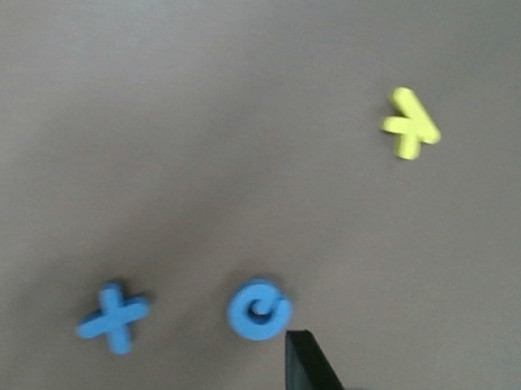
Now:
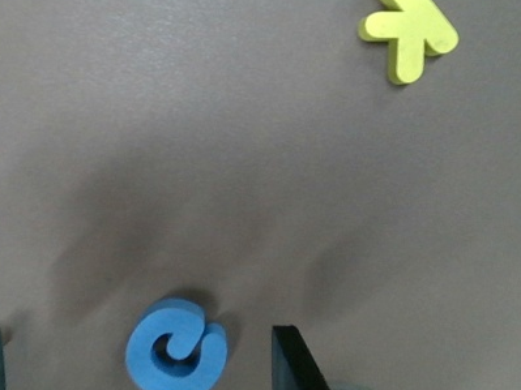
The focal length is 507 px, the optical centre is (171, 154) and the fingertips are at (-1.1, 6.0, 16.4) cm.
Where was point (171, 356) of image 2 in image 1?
[256, 313]
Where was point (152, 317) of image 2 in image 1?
[245, 289]
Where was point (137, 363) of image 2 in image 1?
[234, 316]
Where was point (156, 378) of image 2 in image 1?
[246, 325]
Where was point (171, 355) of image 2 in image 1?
[256, 312]
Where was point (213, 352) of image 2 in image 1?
[282, 310]
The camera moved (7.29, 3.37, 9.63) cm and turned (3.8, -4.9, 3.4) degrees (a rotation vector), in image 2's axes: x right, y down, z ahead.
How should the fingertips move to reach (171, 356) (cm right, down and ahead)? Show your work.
In image 1: (256, 313)
Lens distortion: small
Without the rotation = (256, 313) rotated by (-3.8, 4.9, -3.4) degrees = (315, 347)
Parallax in x = 315 - 171 = 144 px
Pixels from centre = 315 - 171 = 144 px
Depth = (focal length * move right - pixels from centre * move ahead) / parallax = (507 * 7.29 - 144 * 9.63) / 144 = (3696.03 - 1386.72) / 144 = 2309.31 / 144 = 16.0 cm
Right of the camera = (x - centre x) * depth / focal length = (171 - 171) * 16.0 / 507 = 0.0 cm
Down from the camera = (y - centre y) * depth / focal length = (356 - 154) * 16.0 / 507 = 6.4 cm
Offset = (right, down, depth) - fingertips = (0.0, 6.4, 16.0) - (-1.1, 6.0, 16.4) = (1.1, 0.4, -0.4) cm
Between the fingers? yes
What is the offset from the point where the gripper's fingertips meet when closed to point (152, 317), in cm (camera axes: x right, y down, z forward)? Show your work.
In image 1: (245, 289)
Lens distortion: small
Without the rotation = (245, 289) rotated by (-3.8, 4.9, -3.4) degrees = (301, 322)
Parallax in x = 301 - 152 = 149 px
Pixels from centre = 301 - 171 = 130 px
Depth = (focal length * move right - pixels from centre * move ahead) / parallax = (507 * 7.29 - 130 * 9.63) / 149 = (3696.03 - 1251.9) / 149 = 2444.13 / 149 = 16.4 cm
Right of the camera = (x - centre x) * depth / focal length = (152 - 171) * 16.4 / 507 = -0.6 cm
Down from the camera = (y - centre y) * depth / focal length = (317 - 154) * 16.4 / 507 = 5.3 cm
Offset = (right, down, depth) - fingertips = (-0.6, 5.3, 16.4) - (-1.1, 6.0, 16.4) = (0.5, -0.7, 0.0) cm
Between the fingers? yes
